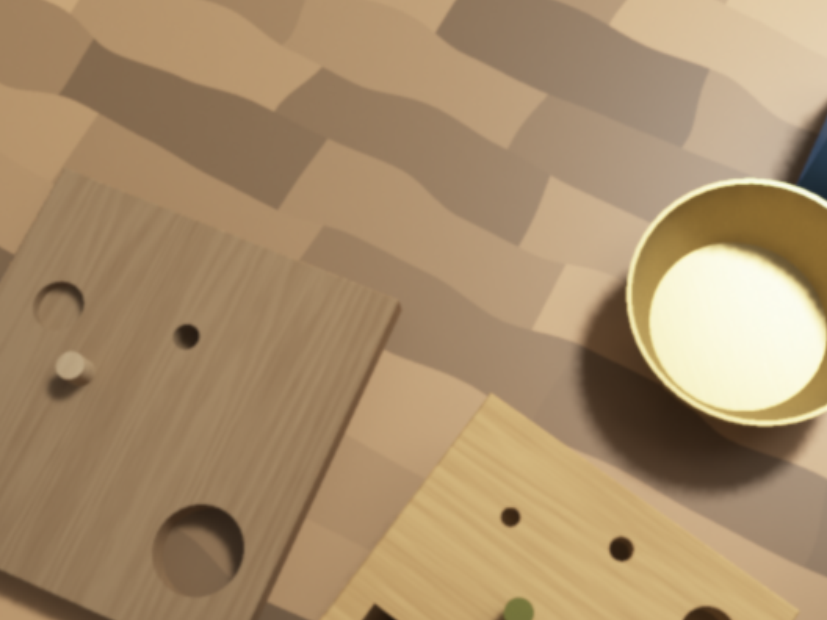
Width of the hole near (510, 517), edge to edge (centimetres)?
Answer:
0.5
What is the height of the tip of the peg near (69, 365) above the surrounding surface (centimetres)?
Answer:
0.9
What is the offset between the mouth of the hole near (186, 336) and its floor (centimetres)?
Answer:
0.9
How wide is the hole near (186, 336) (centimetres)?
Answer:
0.8
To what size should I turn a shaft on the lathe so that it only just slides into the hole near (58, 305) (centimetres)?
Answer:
1.5
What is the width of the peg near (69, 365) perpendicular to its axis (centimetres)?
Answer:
0.8
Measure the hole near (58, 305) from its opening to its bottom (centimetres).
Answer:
0.4
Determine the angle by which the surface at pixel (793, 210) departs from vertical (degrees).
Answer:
15
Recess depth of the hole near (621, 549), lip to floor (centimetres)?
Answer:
1.0
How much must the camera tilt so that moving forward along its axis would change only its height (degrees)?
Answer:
19
